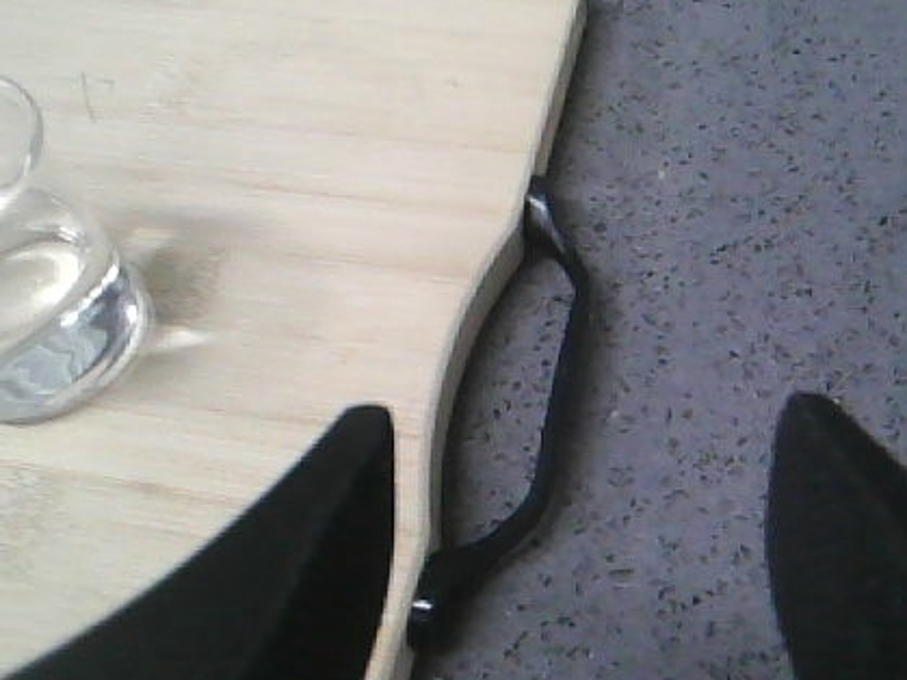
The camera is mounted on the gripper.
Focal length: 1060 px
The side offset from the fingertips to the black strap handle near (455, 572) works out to 2.7 centimetres left.
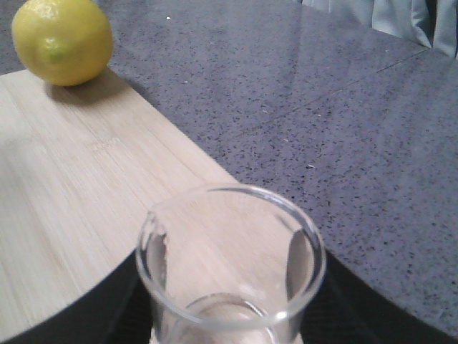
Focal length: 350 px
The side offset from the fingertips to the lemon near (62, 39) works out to 10.7 centimetres left.
